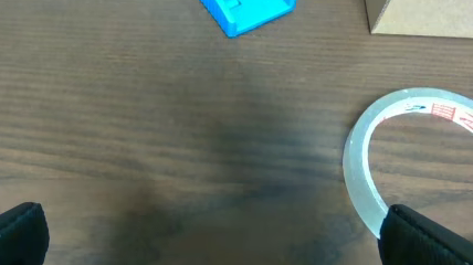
Input: If the gripper was sweeping leftward in the camera view to line up with the tape roll and stopped now, which describes its error, stopped short or overshot?
[A] overshot [B] stopped short
Output: A
Input: From the wrist camera's view, if the gripper slides right, is it moving away from or toward the tape roll?
[A] toward [B] away from
Output: A
